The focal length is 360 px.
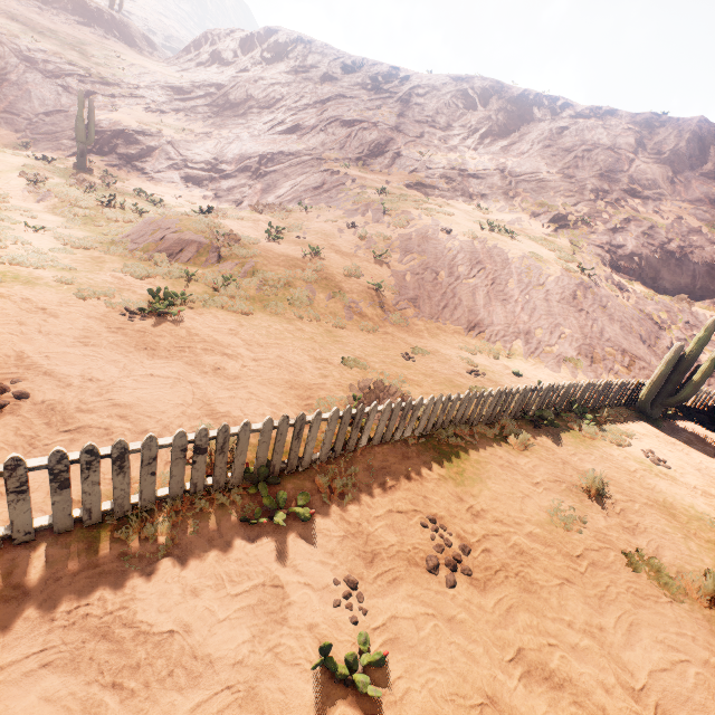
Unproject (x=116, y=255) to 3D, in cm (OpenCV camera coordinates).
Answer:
(-828, -352, 1230)

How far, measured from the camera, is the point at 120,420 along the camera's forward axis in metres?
4.93

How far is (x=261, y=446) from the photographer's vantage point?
455 cm

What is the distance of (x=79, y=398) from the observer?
5.01 m

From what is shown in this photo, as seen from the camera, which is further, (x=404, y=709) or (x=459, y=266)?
(x=459, y=266)

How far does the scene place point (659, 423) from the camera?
10.9 metres

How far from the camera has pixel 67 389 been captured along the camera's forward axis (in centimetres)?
512

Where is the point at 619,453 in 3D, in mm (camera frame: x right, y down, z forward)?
(6063, 2211, 8273)

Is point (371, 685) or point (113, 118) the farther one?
point (113, 118)

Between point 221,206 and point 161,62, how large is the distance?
46.6 metres

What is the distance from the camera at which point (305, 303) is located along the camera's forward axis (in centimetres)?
1147

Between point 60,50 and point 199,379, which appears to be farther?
point 60,50

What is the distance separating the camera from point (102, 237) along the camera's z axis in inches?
531

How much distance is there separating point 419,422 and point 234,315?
19.5ft

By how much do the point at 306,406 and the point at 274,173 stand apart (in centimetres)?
2853

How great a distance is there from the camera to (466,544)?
4.75 m

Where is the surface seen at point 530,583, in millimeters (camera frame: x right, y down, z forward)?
(2167, 2840, 4488)

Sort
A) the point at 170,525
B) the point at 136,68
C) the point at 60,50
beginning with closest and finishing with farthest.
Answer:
the point at 170,525
the point at 60,50
the point at 136,68

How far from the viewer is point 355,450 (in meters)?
5.71

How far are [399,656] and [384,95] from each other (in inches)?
1953

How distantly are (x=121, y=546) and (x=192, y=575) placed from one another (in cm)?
79

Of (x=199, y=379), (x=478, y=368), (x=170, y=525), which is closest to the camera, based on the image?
(x=170, y=525)

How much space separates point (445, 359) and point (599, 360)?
22.1 feet
